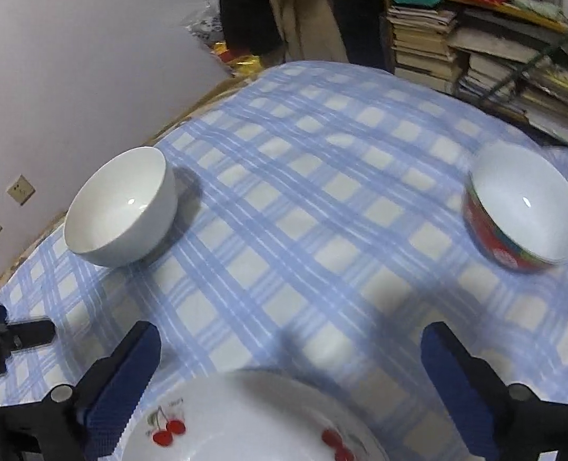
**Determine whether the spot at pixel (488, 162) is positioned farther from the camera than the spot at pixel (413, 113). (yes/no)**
No.

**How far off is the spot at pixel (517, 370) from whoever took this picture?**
6.5 inches.

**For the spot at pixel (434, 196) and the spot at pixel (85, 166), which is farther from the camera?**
The spot at pixel (85, 166).

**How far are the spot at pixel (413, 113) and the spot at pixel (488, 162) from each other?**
5.4 inches.

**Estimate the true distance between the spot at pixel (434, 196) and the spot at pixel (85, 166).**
47.0 inches.

